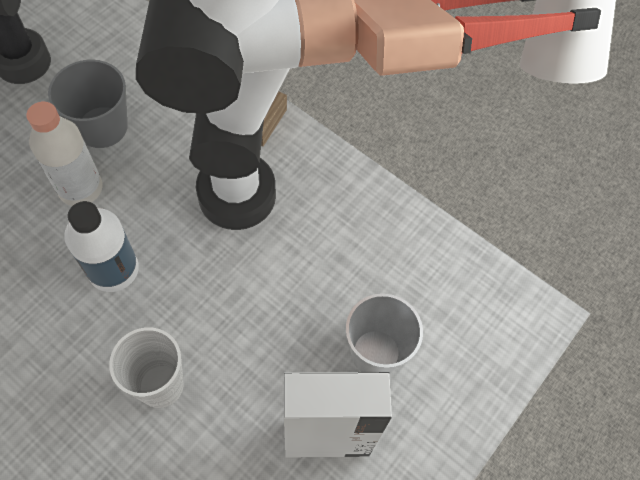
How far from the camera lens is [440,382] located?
0.78 meters

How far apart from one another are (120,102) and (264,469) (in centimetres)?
44.6

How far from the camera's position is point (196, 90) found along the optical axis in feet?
1.62

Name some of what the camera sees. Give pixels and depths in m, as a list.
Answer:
- bottle (63, 155): 0.766 m
- cup (383, 333): 0.798 m

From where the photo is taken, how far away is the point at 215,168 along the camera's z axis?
0.74 m

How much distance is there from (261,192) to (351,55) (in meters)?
0.34

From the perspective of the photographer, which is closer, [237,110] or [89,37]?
[237,110]

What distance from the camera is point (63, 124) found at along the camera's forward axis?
75.8 centimetres

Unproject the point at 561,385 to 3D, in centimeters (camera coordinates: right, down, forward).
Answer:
(57.5, 34.7, 170.0)

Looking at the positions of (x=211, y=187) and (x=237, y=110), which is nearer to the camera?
(x=237, y=110)

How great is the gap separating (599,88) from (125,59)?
62.42 inches

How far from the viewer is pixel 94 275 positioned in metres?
0.77

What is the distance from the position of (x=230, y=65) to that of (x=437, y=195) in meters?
1.50

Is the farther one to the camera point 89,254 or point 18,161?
point 18,161

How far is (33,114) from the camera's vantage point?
73.5cm

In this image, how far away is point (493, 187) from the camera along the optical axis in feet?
6.35

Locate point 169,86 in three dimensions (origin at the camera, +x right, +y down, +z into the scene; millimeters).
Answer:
(-104, -106, 492)

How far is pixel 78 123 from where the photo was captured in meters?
0.83
